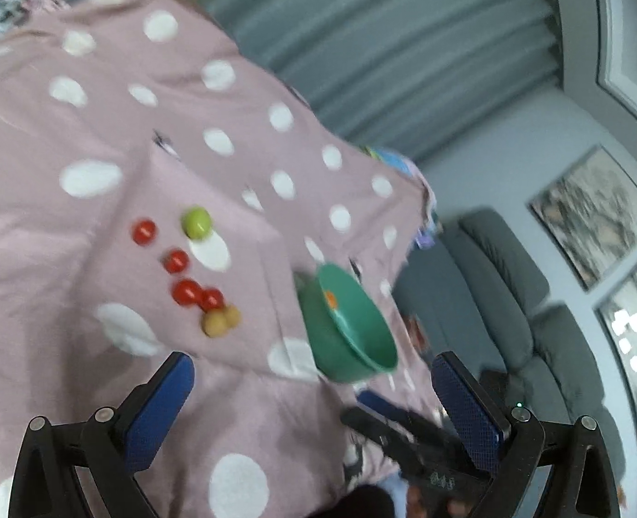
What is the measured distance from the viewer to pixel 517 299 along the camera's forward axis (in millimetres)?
1033

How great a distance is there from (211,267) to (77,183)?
199 millimetres

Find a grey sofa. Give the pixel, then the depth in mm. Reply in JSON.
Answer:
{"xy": [501, 287], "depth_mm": 1042}

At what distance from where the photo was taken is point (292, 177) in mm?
711

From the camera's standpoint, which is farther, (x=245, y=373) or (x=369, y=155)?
(x=369, y=155)

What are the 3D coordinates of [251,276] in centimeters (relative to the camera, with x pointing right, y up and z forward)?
(-9.5, -2.5, 39.0)

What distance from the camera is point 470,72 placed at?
107.2cm

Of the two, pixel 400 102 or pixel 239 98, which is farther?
pixel 400 102

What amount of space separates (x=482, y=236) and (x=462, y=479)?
4.067 ft

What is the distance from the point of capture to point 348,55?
0.94 metres

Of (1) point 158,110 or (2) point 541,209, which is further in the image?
(2) point 541,209

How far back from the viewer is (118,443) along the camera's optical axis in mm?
50

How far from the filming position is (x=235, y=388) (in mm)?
226

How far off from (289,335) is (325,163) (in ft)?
1.85

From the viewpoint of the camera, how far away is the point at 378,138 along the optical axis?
135.9 cm

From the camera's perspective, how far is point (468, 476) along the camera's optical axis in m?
0.13

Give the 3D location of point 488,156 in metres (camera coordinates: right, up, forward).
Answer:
(1.032, 0.634, 1.419)

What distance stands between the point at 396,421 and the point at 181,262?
0.28m

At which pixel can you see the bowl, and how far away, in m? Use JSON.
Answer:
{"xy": [354, 352], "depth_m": 0.345}
